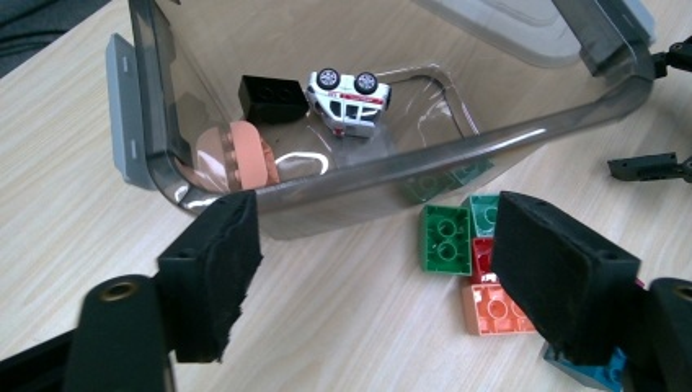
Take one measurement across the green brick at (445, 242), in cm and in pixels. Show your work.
Actual span ≈ 4.6 cm
Edges: (445, 206), (445, 271)
Apparent span = 271 - 206 = 65 px
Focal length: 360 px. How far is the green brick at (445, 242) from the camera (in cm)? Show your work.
Distance = focal length × actual span / apparent span = 360 × 4.6 / 65 = 25.5 cm
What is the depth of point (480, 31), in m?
0.335
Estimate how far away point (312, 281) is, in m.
0.255
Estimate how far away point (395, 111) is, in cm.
30.7
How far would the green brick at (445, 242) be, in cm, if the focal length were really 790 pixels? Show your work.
Distance = focal length × actual span / apparent span = 790 × 4.6 / 65 = 55.9 cm
